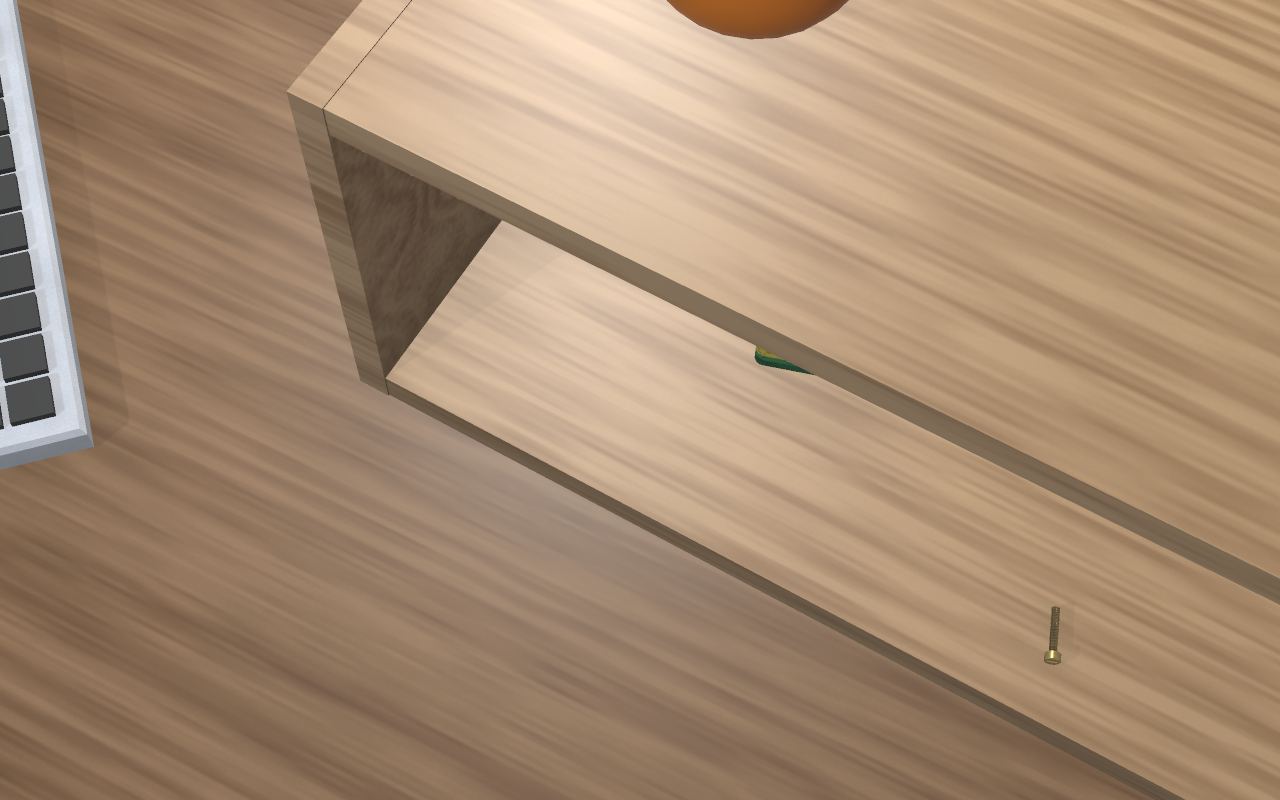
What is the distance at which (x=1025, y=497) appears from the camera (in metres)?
0.680

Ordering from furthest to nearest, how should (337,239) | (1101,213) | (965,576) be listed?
(965,576) > (337,239) > (1101,213)

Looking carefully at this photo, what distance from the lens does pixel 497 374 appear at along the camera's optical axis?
70.3 cm

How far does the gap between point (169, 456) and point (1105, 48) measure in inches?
14.35

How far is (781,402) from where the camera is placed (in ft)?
2.290

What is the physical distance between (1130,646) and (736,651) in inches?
5.37

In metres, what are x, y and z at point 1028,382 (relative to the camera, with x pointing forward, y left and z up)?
(0.515, -0.106, 0.005)

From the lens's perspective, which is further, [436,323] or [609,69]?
[436,323]

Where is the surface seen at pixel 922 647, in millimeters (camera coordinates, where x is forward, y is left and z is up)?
(652, -98, -86)

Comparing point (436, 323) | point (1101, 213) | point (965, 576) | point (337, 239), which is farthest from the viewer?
point (436, 323)

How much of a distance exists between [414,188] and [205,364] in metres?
0.129

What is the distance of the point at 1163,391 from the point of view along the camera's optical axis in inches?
20.23

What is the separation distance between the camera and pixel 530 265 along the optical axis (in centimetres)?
72.6

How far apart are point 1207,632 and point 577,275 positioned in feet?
0.870

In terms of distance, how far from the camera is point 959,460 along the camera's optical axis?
68.7 centimetres

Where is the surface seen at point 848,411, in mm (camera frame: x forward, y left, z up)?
(696, -77, -4)

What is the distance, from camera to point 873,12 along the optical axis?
22.70 inches

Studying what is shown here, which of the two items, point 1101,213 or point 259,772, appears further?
point 259,772

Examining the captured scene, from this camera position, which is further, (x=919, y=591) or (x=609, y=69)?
(x=919, y=591)

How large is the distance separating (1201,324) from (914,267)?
0.265 feet

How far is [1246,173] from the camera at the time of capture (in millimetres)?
549

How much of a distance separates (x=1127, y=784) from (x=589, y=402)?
233 mm

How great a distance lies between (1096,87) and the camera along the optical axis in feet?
1.848
